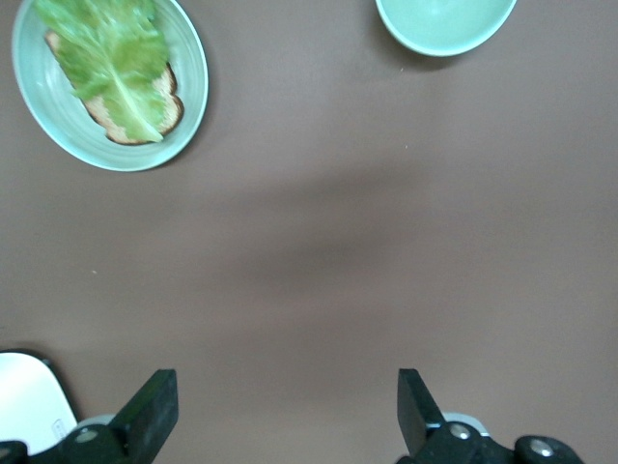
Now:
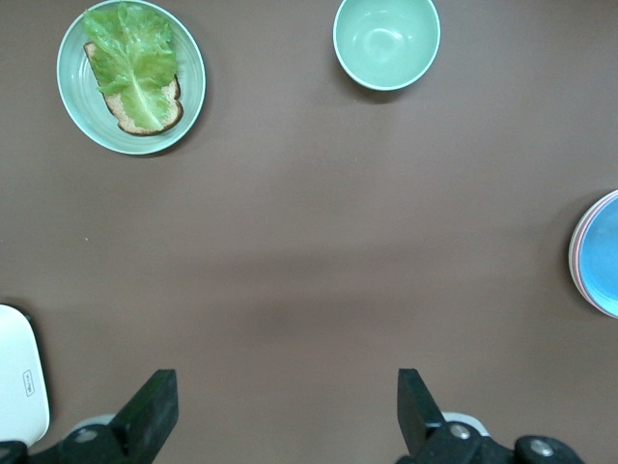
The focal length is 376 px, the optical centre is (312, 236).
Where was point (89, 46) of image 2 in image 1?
[51, 37]
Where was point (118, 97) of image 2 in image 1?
[100, 100]
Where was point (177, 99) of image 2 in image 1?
[174, 93]
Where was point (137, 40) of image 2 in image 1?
[111, 21]
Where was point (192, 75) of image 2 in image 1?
[189, 59]
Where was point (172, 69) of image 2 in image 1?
[162, 55]
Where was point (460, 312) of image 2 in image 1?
[537, 313]
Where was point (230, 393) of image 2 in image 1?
[279, 419]
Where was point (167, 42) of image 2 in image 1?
[150, 19]
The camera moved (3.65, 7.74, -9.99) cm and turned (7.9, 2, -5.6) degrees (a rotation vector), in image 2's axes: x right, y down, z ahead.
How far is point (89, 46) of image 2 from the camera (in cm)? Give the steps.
Match in image 1: (51, 37)
Lens distortion: small
Corrected for the turn = (51, 37) rotated by (-7.9, -2, 5.6) degrees = (66, 72)
Shift in y = 72 - 46 = 26 px
Pixels from centre = 72 - 236 = -164 px
Depth = (focal length · move down - pixels from centre · move ahead) / shift = (376 · 7.74 - (-164) · (-9.99)) / 26 = (2910.24 - 1638.36) / 26 = 1271.88 / 26 = 48.9 cm
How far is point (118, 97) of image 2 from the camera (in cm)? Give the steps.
Match in image 1: (100, 100)
Lens distortion: small
Corrected for the turn = (100, 100) rotated by (-7.9, -2, 5.6) degrees = (104, 134)
Shift in y = 134 - 97 = 37 px
Pixels from centre = 134 - 236 = -102 px
Depth = (focal length · move down - pixels from centre · move ahead) / shift = (376 · 7.74 - (-102) · (-9.99)) / 37 = (2910.24 - 1018.98) / 37 = 1891.26 / 37 = 51.1 cm
